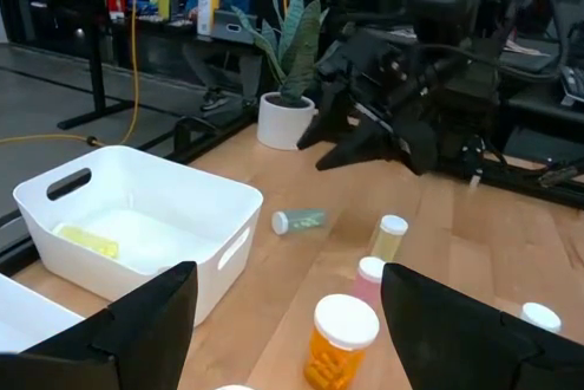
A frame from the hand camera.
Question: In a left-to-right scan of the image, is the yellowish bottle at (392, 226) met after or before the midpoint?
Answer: after

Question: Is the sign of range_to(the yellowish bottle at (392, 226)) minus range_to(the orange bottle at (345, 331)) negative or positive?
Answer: positive

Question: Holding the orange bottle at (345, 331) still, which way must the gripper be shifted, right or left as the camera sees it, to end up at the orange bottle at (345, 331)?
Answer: right

